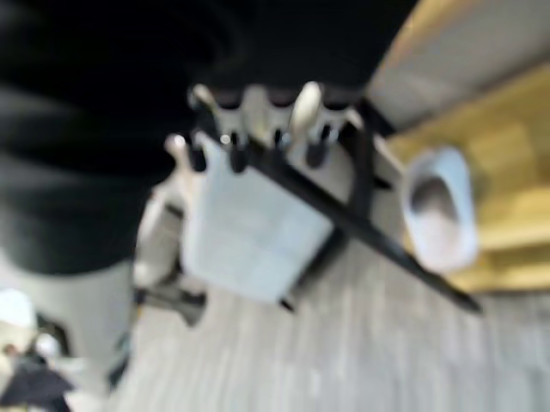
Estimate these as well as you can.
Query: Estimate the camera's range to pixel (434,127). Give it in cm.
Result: 56.8
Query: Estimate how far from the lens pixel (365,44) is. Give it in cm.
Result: 7.5
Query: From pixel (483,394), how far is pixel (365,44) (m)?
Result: 0.798
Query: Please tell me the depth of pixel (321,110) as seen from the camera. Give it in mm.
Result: 110
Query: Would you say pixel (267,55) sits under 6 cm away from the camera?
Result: no
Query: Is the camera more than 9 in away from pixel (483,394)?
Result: yes
